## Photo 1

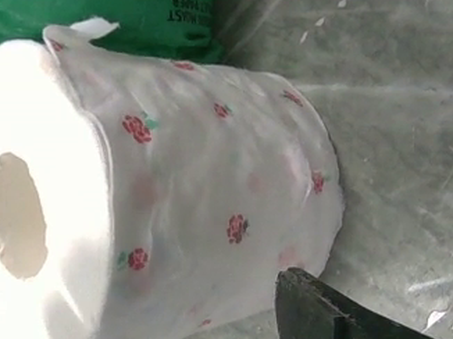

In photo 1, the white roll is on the left.
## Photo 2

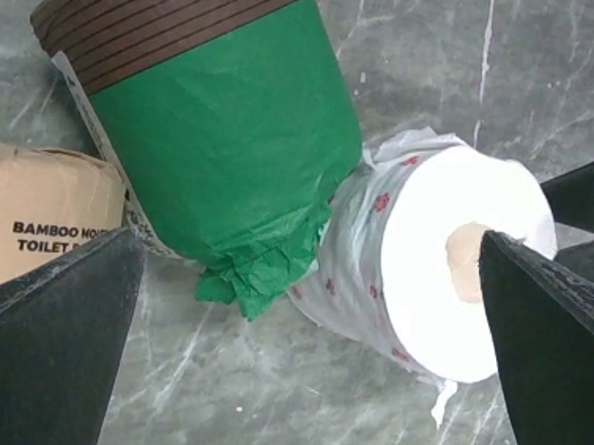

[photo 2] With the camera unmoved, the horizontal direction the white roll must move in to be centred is left.
